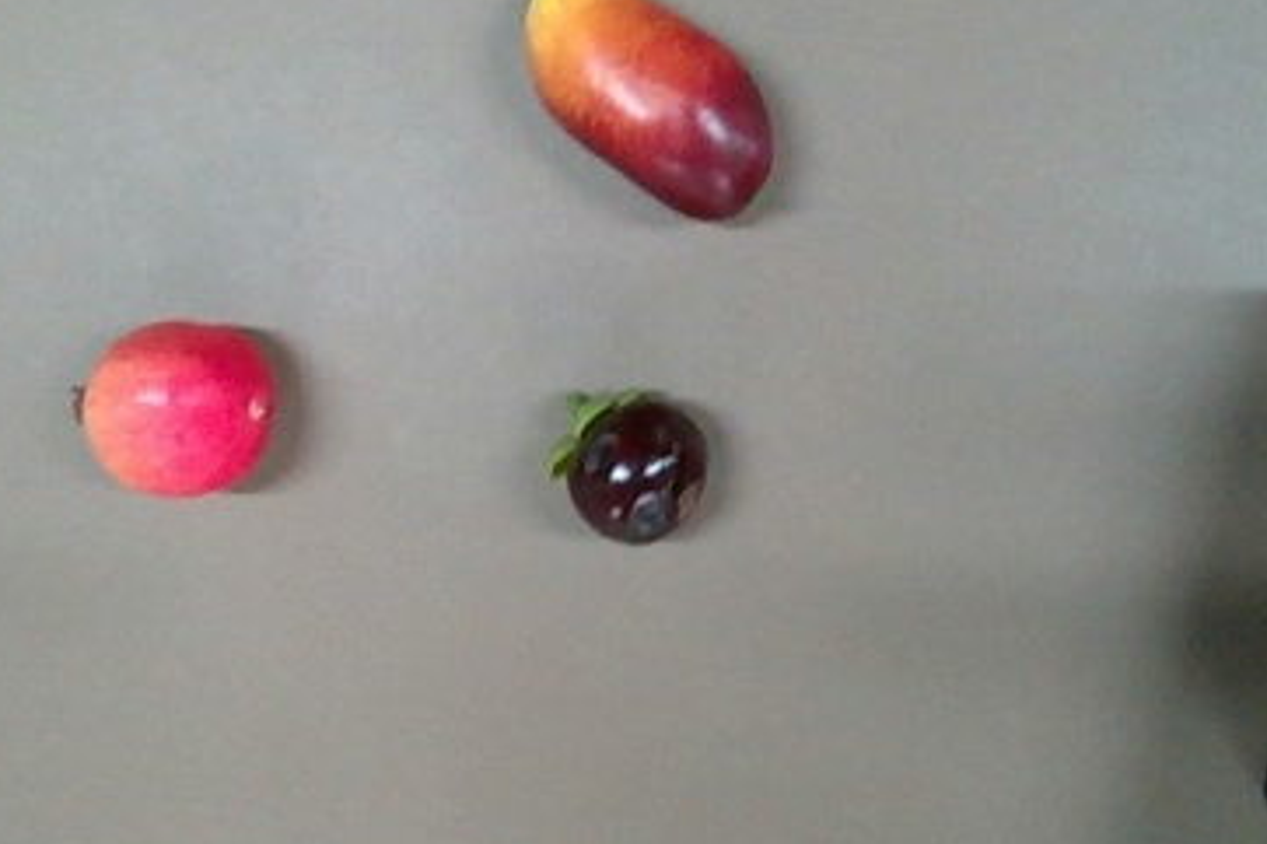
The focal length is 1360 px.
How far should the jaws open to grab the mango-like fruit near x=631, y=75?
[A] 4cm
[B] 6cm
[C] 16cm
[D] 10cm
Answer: B
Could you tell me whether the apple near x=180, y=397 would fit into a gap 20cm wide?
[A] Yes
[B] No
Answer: A
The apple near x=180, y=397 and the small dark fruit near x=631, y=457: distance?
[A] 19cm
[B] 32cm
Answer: A
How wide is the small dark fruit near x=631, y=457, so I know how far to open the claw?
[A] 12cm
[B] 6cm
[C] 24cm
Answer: B
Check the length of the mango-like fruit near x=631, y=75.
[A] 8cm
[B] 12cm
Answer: B
